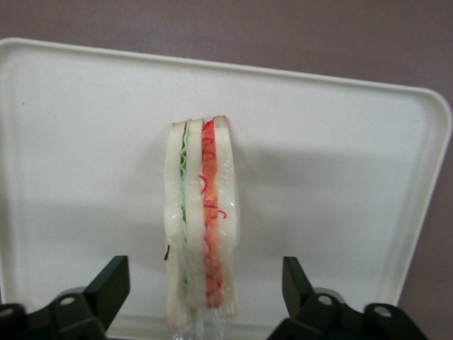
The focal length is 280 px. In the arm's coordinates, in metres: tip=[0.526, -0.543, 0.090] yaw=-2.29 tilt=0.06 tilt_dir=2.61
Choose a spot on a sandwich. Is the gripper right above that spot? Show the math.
Sandwich: pixel (202, 226)
Going straight down, the gripper lands at: (209, 245)
Offset right in the picture ~ -0.005 m
Offset up in the picture ~ 0.013 m
Picture right, in the arm's axes = (cos(yaw), sin(yaw)) = (cos(-2.29), sin(-2.29)) = (-0.659, -0.752)
Picture up, in the arm's axes = (-sin(yaw), cos(yaw)) = (0.752, -0.659)
Move = offset right * picture right + offset up * picture up = -0.005 * (-0.659, -0.752) + 0.013 * (0.752, -0.659) = (0.013, -0.005) m
Target = tip + move = (0.526, -0.543) + (0.013, -0.005) = (0.539, -0.548) m
Length of the move = sqrt(0.013**2 + (-0.005)**2) = 0.014 m
Lined up (within 0.02 m)? 0.014 < 0.02, so yes
